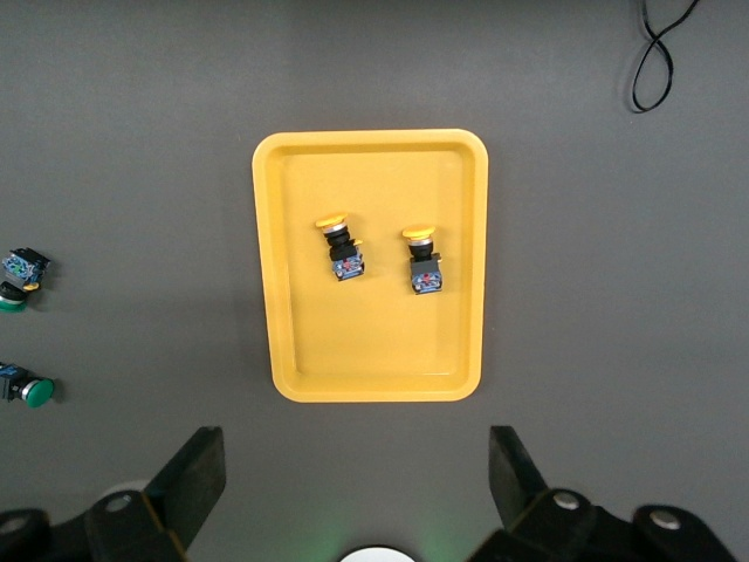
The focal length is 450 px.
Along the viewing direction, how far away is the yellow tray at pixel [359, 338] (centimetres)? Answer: 59.3 cm
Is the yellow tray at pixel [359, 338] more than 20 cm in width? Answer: yes
